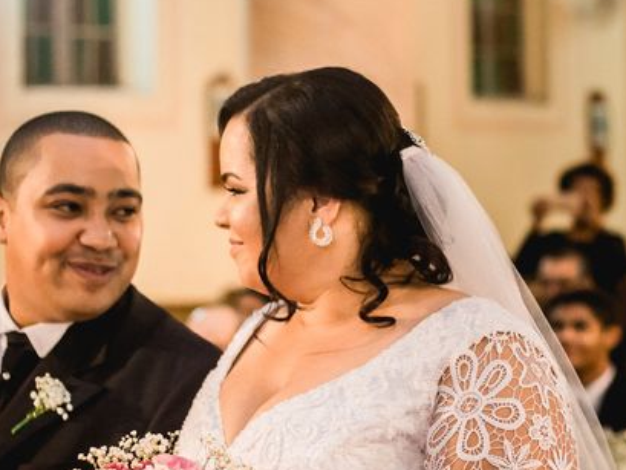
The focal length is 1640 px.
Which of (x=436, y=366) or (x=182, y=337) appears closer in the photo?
(x=436, y=366)

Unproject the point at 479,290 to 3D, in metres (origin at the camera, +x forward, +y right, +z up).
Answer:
(2.54, 0.26, -0.09)

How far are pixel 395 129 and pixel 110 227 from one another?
2.53ft

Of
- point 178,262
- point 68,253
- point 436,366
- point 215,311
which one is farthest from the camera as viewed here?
point 178,262

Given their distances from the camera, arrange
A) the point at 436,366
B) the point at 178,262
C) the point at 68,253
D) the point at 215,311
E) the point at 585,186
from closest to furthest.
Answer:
the point at 436,366, the point at 68,253, the point at 215,311, the point at 585,186, the point at 178,262

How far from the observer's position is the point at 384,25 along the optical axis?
6569mm

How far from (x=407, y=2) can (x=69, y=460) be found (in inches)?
168

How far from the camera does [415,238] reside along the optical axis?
234 centimetres

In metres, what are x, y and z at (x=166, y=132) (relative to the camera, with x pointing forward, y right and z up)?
(13.07, -1.16, 0.81)

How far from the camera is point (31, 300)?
116 inches

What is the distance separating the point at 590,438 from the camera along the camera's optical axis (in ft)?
9.06

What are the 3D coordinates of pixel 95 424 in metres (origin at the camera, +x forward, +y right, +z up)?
(2.77, -0.36, -0.32)

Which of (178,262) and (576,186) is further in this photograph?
(178,262)

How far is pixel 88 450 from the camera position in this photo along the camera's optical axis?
2750 millimetres

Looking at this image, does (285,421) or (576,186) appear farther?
(576,186)

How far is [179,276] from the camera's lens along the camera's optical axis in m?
13.0

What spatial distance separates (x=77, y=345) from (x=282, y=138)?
2.68 ft

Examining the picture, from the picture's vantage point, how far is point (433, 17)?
46.8ft

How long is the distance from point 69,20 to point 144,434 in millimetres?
10692

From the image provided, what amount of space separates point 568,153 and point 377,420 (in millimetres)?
13433

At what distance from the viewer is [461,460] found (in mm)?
2089

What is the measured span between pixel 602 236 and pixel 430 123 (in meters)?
6.00

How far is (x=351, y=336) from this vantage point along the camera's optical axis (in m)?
2.34
